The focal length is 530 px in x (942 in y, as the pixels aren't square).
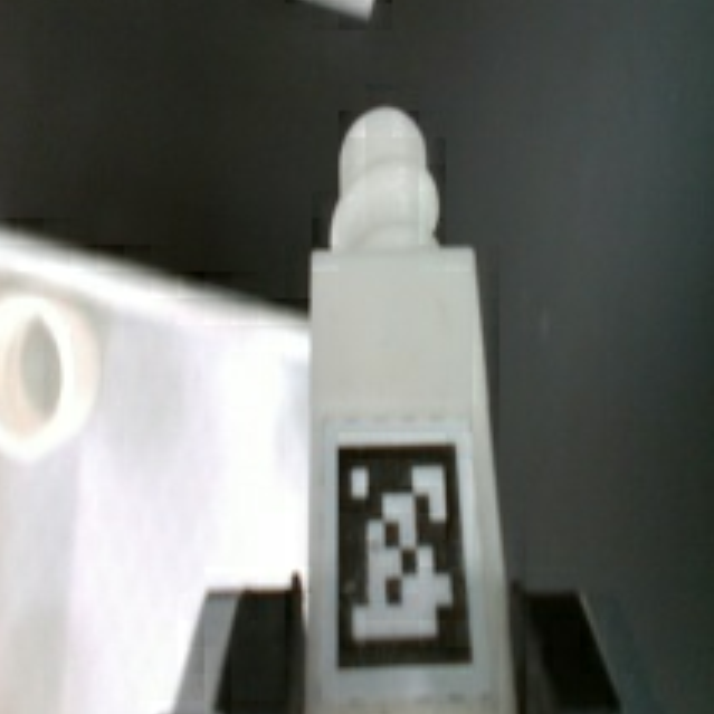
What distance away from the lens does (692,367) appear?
0.23m

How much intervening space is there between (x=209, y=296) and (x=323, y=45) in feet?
0.24

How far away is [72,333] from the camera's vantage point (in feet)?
0.68

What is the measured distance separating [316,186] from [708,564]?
0.20m

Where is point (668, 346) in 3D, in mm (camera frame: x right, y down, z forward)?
(139, -3, 234)

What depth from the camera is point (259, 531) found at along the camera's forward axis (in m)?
0.22

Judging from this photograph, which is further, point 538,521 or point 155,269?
point 538,521

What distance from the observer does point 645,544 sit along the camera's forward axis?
238 millimetres

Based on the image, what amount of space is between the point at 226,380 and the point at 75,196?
6.9cm

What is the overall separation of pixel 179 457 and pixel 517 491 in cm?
14.3

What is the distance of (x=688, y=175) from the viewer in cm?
23.0

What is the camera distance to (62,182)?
0.21 m

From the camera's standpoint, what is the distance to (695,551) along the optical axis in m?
0.24

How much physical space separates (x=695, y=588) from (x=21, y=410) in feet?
0.95

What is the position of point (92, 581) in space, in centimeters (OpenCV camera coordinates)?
(-10.5, 5.0, 21.4)

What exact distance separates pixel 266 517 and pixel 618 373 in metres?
0.16

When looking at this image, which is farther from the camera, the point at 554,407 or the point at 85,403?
the point at 554,407

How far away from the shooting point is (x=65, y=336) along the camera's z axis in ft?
0.67

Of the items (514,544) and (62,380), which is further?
(514,544)

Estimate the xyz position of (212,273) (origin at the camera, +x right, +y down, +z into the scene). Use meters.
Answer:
(-0.057, -0.019, 0.213)

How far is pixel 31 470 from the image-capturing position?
20.9cm
